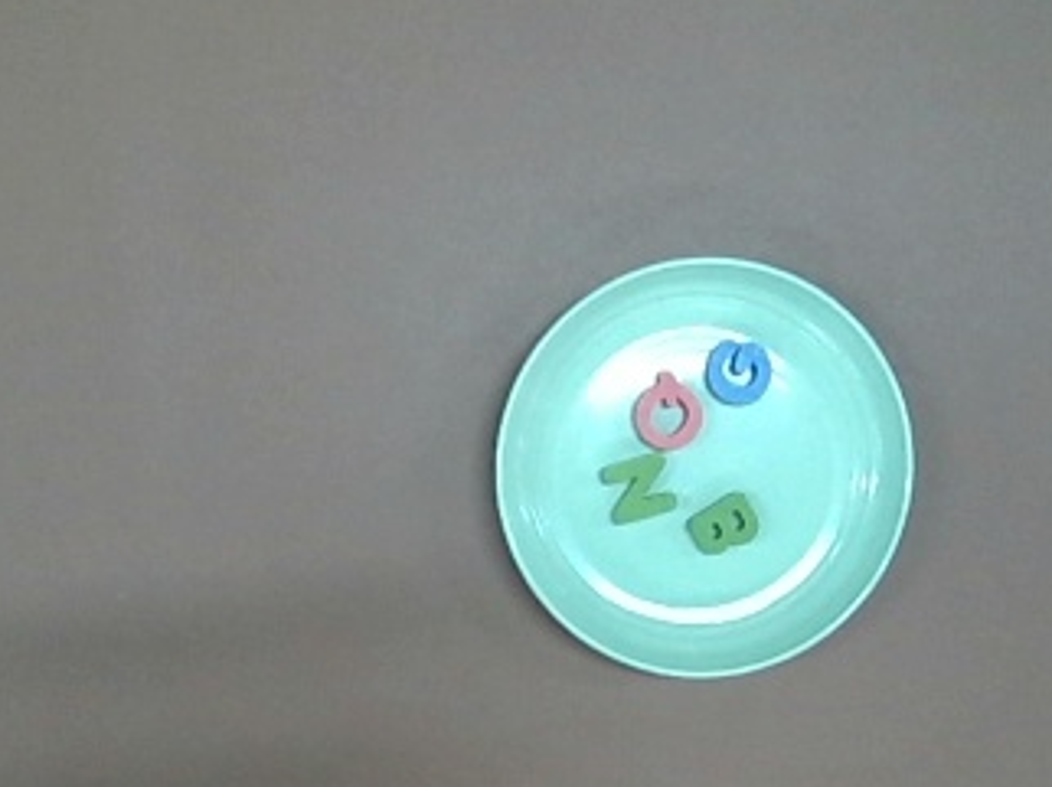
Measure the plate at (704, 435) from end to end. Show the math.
Actual span: about 19.7 cm
Edge pixels: (705, 259), (705, 677)
Span in the image = 677 - 259 = 418 px
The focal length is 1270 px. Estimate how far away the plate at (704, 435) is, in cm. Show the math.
Depth = focal length * actual span / span in the image = 1270 * 19.7 / 418 = 59.9 cm
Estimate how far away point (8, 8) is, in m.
0.581
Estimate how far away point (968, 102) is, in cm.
59.7
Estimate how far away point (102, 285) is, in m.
0.597
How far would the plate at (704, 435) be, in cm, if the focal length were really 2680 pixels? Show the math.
Depth = focal length * actual span / span in the image = 2680 * 19.7 / 418 = 126.3 cm
